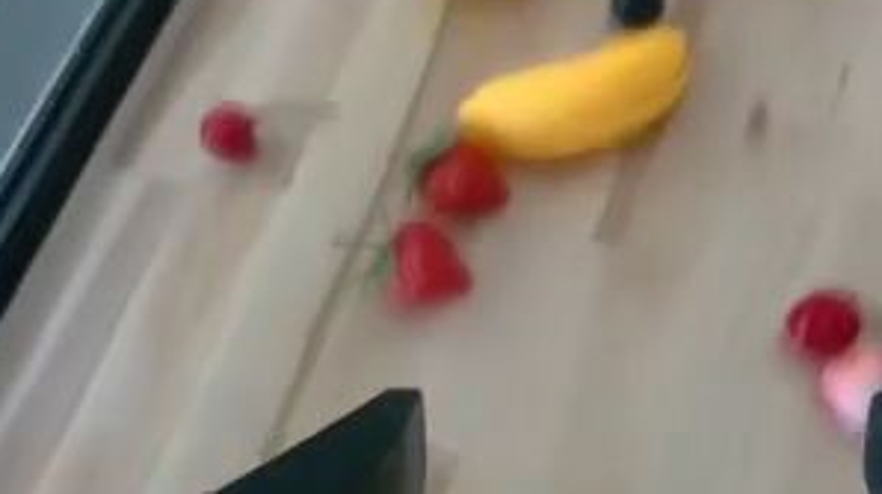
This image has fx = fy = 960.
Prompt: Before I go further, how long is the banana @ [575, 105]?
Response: It's 8.8 cm long.

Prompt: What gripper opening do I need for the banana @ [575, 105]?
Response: Looks like 3.7 cm.

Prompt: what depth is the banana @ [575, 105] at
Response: Somewhere near 36.4 cm.

